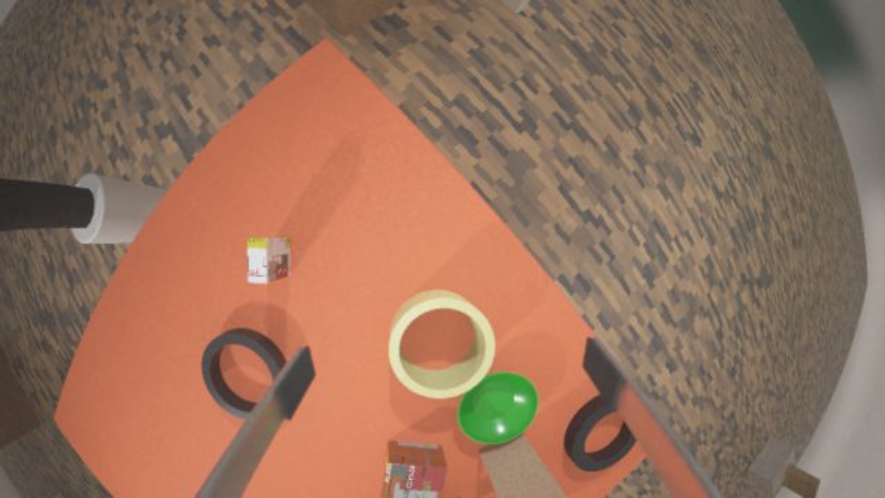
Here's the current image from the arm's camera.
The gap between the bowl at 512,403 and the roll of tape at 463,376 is 0.3 in.
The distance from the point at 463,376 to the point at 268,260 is 7.9 in.
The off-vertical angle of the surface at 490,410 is 90 deg.
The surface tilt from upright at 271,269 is 2 deg.
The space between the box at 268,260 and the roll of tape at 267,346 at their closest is 2.5 in.
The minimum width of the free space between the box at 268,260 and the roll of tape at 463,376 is 4.4 in.
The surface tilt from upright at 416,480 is 90 deg.
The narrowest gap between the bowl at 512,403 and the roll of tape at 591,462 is 2.8 in.
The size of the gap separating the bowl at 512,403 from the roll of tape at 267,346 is 6.8 in.
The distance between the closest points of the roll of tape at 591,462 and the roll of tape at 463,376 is 6.2 in.
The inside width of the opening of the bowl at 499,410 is 3.3 in.
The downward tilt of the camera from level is 82 deg.
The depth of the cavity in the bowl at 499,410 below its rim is 0.8 in.
